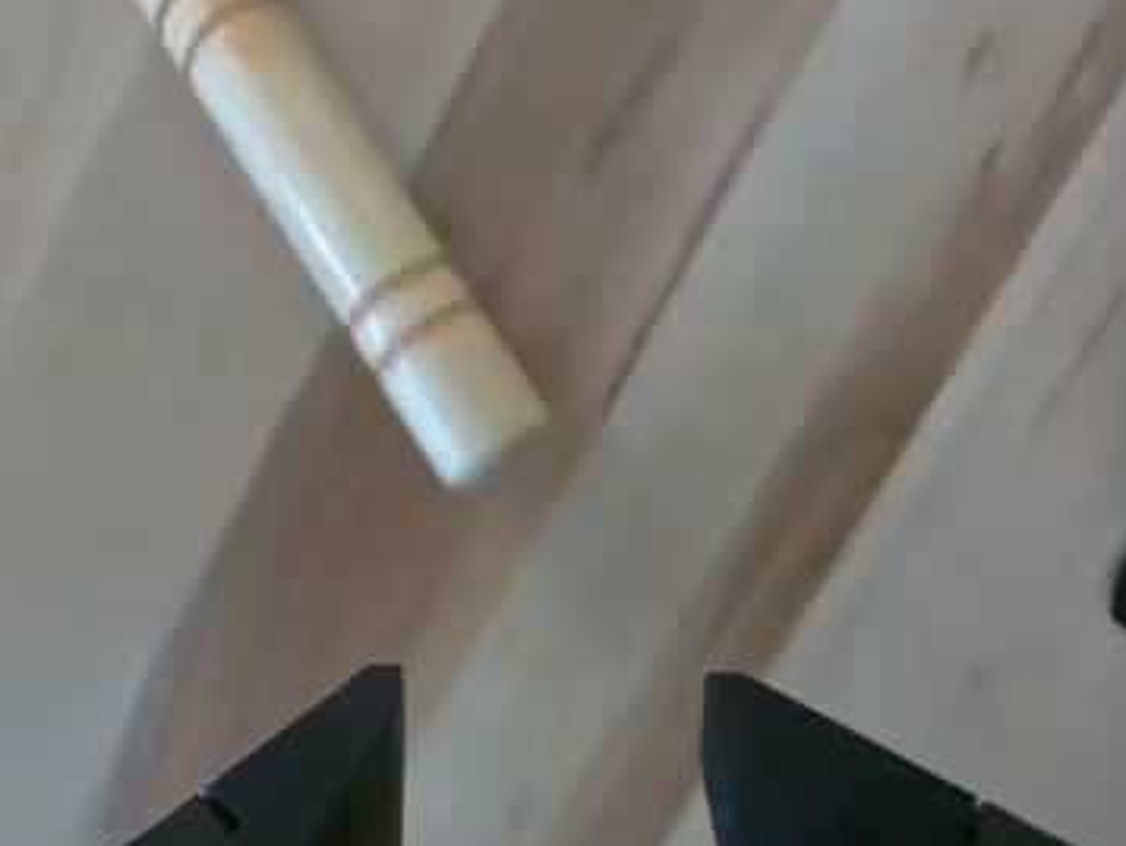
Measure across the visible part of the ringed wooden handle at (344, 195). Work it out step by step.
True size ≈ 1.7 cm
Edge pixels: (284, 234), (388, 168)
Size in pixels = √((388 - 284)² + (234 - 168)²) = 123 px
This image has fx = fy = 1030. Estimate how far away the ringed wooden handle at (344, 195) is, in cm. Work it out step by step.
Depth = focal length × true size / size in pixels = 1030 × 1.7 / 123 = 14.2 cm
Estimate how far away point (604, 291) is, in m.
0.16
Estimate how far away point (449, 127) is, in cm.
15.7
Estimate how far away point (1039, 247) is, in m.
0.16
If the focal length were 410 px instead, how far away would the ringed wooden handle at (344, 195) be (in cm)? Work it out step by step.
Depth = focal length × true size / size in pixels = 410 × 1.7 / 123 = 5.7 cm
